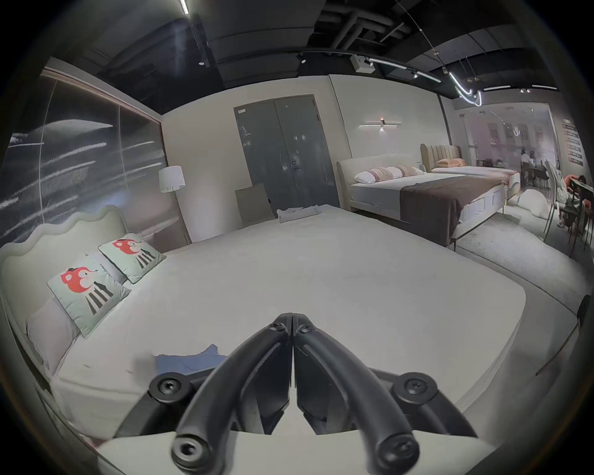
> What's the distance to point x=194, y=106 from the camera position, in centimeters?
217.4
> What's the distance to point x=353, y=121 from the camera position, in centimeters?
275.7
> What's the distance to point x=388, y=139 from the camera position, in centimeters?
294.7
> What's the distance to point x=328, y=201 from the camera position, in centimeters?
315.2
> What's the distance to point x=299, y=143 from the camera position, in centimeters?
275.4
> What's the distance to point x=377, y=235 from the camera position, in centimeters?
67.0
